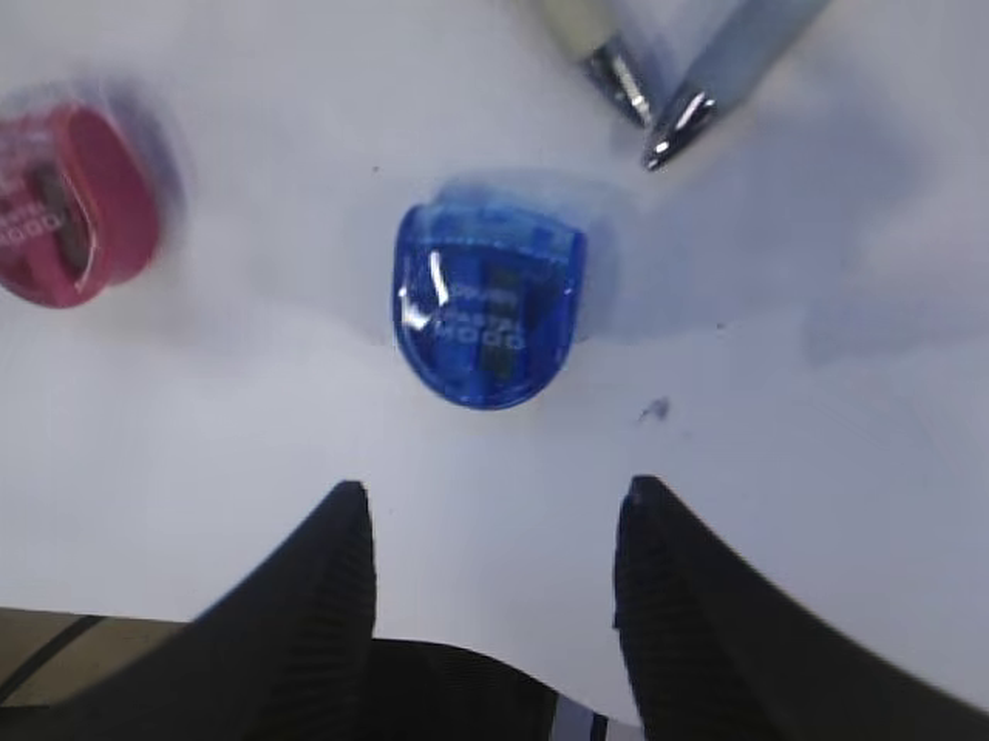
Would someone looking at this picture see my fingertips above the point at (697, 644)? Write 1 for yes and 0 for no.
1.
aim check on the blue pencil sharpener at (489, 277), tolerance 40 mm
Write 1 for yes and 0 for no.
1
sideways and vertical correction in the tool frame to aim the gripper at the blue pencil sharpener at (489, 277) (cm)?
Right by 0.1 cm and up by 2.5 cm.
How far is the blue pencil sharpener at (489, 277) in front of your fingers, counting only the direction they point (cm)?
Around 3.5 cm.
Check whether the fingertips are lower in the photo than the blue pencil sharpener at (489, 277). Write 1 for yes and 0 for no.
1.
